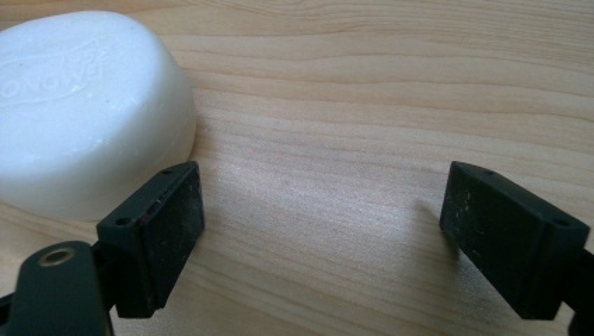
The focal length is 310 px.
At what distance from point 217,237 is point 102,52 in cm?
6.5

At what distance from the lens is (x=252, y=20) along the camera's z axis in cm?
14.8

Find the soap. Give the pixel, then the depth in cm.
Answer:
(84,105), 7.8 cm

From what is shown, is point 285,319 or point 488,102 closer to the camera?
point 285,319

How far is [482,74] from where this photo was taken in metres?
0.132

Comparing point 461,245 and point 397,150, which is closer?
point 461,245

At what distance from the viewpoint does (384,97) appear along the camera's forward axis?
0.126 metres

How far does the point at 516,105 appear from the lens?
12.4 cm

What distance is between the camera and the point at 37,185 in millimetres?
75

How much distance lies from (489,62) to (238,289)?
0.464ft

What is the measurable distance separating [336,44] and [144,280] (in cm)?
12.4

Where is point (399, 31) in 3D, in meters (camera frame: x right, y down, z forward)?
(0.050, -0.066, 0.145)

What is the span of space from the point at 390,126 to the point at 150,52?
0.087 m

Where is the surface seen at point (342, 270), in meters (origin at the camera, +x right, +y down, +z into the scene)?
(0.015, 0.032, 0.094)

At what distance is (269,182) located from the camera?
0.354 feet

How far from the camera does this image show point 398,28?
0.480 ft

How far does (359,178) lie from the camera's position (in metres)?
0.109
